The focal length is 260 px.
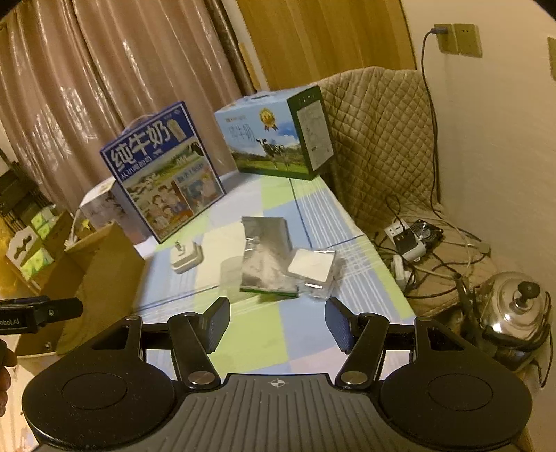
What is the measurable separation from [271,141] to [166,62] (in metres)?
1.181

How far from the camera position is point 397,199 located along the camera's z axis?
83.6 cm

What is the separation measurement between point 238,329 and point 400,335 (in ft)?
1.022

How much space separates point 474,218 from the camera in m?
0.675

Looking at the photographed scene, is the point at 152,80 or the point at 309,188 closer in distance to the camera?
the point at 309,188

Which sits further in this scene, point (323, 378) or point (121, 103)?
point (121, 103)

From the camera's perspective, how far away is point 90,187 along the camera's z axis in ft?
4.942

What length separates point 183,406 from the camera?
4.6 centimetres

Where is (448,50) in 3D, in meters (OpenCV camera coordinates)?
(0.473, -0.527, 0.451)

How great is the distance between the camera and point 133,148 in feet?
1.597

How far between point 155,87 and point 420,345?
5.593 ft

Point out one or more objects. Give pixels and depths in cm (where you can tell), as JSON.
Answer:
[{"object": "open cardboard box", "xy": [104, 264], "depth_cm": 42.0}, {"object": "white charger block", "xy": [186, 260], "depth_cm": 49.4}, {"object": "silver foil pouch", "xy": [265, 259], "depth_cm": 38.8}, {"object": "quilted chair", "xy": [382, 138], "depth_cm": 72.1}, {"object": "steel kettle", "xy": [514, 309]}, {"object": "white square", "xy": [312, 269], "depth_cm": 35.6}]

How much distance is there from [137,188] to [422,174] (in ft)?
2.868

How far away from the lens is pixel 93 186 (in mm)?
1522

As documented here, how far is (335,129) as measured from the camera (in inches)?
27.40

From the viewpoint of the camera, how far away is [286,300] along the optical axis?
375mm

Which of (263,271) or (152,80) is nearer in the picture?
(263,271)

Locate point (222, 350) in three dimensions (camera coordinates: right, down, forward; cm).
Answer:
(-7.8, 15.6, 34.0)
